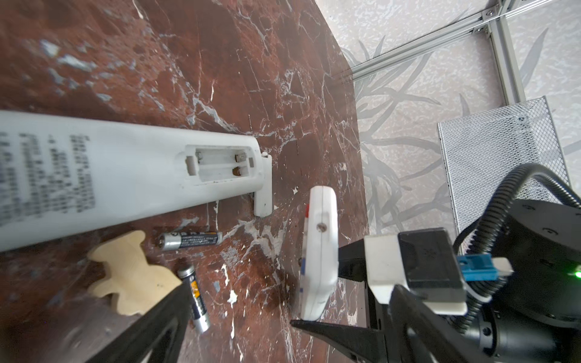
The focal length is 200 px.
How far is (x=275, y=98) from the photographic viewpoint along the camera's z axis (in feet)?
0.861

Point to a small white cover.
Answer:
[263, 188]

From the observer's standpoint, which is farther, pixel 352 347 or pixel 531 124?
pixel 531 124

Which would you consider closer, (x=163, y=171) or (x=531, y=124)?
(x=163, y=171)

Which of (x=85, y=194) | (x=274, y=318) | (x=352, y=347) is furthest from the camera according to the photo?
(x=274, y=318)

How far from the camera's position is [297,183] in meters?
0.282

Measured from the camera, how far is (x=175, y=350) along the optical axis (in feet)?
0.279

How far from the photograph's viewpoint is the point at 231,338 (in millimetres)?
162

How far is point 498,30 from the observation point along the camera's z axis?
517 millimetres

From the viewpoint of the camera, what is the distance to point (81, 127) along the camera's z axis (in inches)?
3.59

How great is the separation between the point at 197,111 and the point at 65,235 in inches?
4.28

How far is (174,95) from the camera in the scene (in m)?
0.149

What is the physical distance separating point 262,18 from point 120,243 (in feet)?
0.909

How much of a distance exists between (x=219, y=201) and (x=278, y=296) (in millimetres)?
119

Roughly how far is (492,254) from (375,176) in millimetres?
539

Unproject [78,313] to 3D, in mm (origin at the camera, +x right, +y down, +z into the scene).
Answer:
(-99, 58, 96)

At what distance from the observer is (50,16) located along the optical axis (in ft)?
0.329

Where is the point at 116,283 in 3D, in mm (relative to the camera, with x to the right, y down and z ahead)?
(-87, 48, 102)
